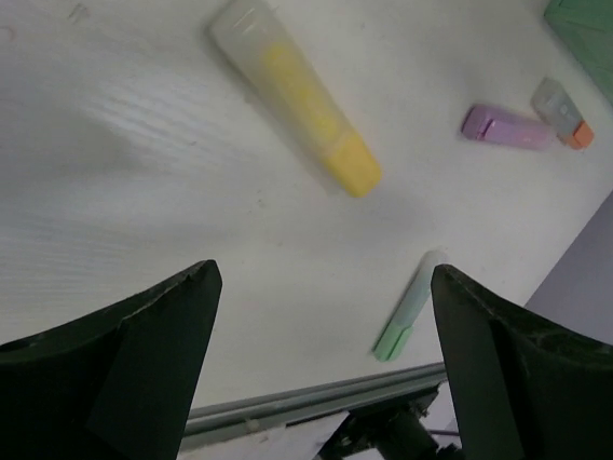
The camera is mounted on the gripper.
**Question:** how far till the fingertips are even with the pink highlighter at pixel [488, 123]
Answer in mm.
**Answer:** 147mm more.

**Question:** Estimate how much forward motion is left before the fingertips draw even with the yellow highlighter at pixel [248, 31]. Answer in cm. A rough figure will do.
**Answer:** 7cm ahead.

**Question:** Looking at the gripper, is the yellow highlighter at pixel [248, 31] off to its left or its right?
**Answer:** The yellow highlighter at pixel [248, 31]? left.

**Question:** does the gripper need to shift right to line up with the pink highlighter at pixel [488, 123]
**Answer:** Yes

